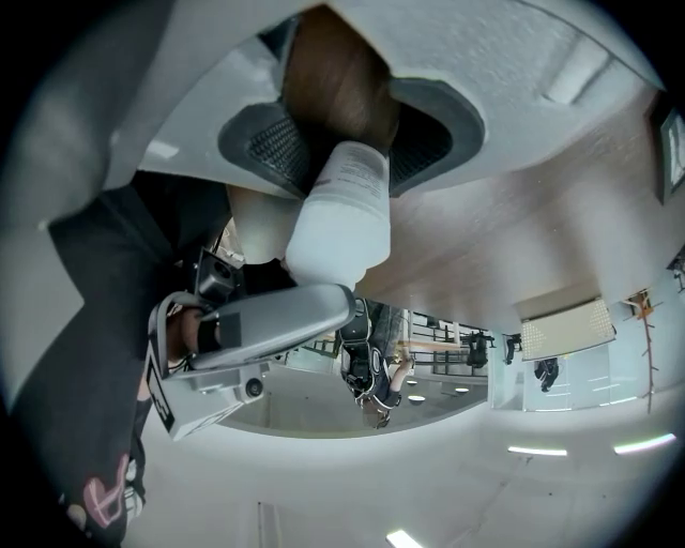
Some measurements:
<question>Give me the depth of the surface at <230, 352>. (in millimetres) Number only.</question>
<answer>72</answer>
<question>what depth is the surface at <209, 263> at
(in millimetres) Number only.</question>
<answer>112</answer>
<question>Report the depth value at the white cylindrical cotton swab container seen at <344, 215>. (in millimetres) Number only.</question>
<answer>78</answer>
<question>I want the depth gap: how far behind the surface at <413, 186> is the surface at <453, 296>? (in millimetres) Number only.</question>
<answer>203</answer>
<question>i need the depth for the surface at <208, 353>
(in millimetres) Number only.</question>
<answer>73</answer>
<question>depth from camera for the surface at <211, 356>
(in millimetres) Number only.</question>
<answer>72</answer>
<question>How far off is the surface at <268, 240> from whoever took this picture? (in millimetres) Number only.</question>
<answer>210</answer>
